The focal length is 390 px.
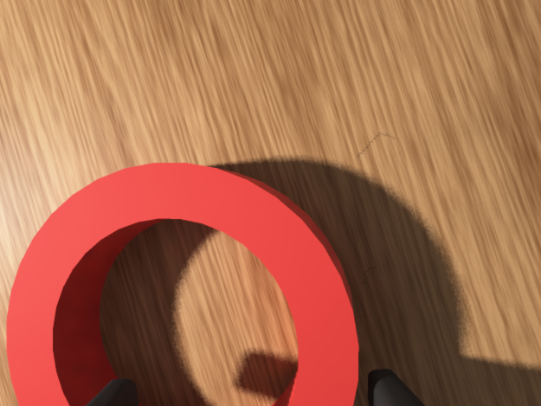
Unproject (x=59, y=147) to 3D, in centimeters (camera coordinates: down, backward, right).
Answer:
(-2.1, -14.7, -7.9)

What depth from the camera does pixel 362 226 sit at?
129 mm

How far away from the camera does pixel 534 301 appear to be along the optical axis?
0.120 metres

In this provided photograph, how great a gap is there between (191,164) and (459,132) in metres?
0.083

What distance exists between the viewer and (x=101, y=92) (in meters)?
0.143

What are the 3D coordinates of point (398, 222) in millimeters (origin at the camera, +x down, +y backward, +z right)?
(6, -127, 41)

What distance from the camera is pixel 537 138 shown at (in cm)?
11.9

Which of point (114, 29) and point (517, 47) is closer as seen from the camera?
point (517, 47)

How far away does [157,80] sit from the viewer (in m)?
0.139

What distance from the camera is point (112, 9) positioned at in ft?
0.465

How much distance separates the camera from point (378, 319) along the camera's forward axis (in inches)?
5.06

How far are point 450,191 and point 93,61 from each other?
0.132 metres

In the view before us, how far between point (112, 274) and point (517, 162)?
0.141 m

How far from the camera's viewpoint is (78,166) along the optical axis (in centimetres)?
14.5

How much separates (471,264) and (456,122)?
0.045 meters

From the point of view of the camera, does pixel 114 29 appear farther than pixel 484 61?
Yes

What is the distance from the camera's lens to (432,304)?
0.125m

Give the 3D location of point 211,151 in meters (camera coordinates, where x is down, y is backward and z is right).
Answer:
(-0.018, -0.137, -0.020)

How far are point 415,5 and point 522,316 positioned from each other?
103 mm

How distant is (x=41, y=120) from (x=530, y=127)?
0.167 metres
